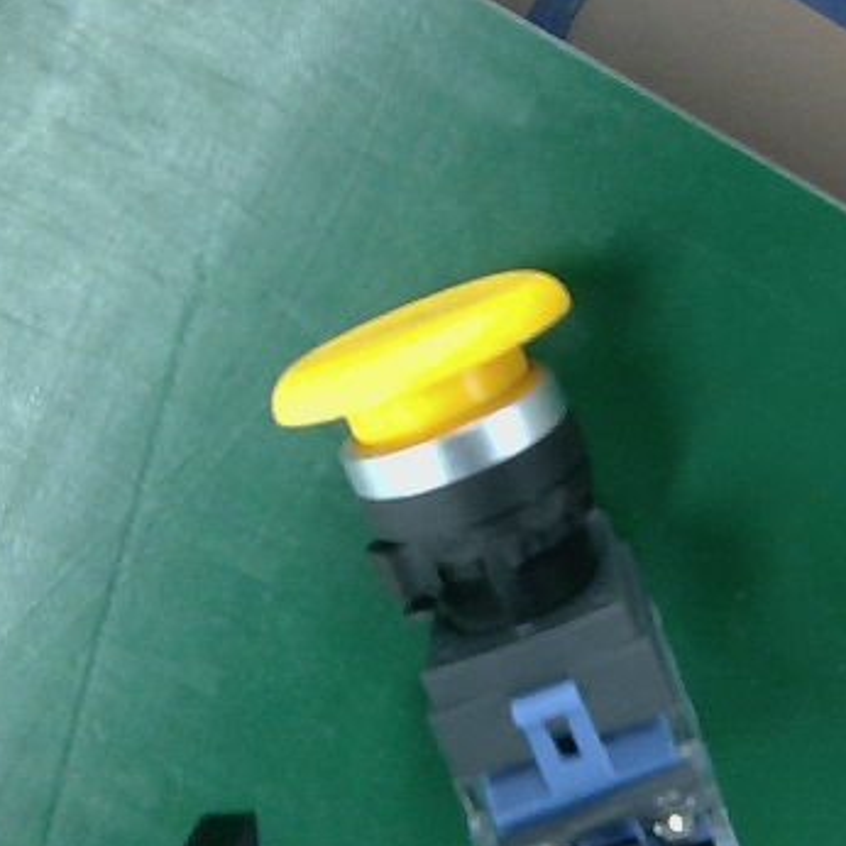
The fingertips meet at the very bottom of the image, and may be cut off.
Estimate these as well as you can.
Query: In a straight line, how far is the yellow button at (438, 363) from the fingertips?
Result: 7.2 centimetres.
